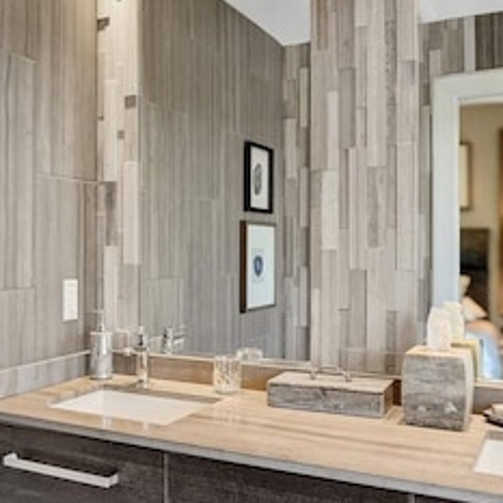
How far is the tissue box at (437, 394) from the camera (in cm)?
150.5
